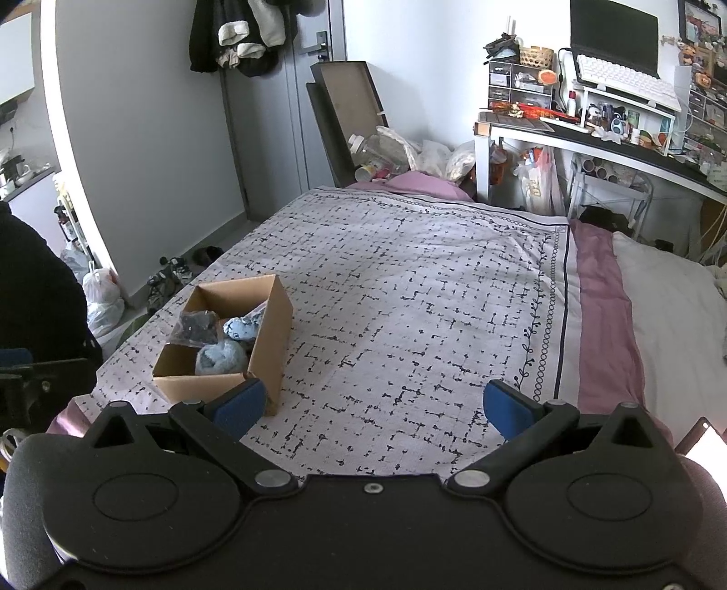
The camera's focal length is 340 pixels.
Question: What's the z-distance of the spot at pixel (404, 306) from the camera?
Answer: about 55.8 centimeters

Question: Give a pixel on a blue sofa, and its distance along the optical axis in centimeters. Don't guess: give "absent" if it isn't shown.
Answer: absent

